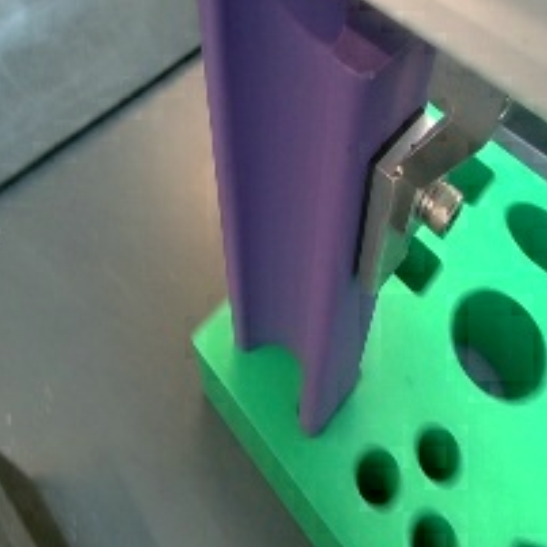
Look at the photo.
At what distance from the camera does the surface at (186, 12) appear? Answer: approx. 40.9 cm
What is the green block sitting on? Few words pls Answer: a grey flat surface
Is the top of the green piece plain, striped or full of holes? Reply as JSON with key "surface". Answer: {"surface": "full of holes"}
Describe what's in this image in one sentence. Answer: A purple channel-shaped piece is upright at the corner of a green block full of holes, with a metal bracket and screw beside it, on a grey surface.
